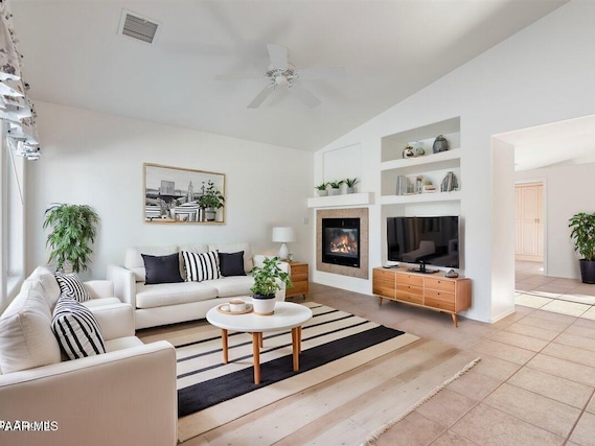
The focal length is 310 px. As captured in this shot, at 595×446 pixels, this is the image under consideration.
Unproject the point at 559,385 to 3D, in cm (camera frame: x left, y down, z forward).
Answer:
(-197, 123, 240)

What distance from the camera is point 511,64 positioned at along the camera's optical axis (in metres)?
3.62

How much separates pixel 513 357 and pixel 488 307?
1011mm

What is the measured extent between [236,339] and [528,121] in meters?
3.92

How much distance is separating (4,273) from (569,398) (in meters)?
4.06

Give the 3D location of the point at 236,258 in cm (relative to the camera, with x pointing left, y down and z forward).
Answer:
(87, 50, 439)

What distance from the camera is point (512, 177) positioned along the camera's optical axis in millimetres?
4275

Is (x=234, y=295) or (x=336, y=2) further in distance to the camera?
(x=234, y=295)

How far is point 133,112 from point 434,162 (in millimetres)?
4071

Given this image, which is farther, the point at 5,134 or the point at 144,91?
the point at 144,91

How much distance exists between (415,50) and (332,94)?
3.62 ft

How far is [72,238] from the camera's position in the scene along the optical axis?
3.49 m

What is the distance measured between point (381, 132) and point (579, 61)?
2.32m

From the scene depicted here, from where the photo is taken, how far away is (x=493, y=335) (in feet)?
11.2

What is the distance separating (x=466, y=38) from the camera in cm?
350

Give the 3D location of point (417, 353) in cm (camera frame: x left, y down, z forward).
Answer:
(-111, 121, 292)

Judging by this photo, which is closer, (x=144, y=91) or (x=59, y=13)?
(x=59, y=13)

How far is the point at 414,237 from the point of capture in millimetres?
4343

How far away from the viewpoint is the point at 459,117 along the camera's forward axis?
4061mm

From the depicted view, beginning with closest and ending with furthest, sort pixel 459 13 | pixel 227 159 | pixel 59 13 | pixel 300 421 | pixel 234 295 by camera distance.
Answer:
pixel 300 421 → pixel 59 13 → pixel 459 13 → pixel 234 295 → pixel 227 159

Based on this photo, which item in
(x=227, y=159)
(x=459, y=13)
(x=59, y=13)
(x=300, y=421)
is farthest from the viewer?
(x=227, y=159)

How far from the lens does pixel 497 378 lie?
2.48m

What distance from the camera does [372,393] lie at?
7.35 ft
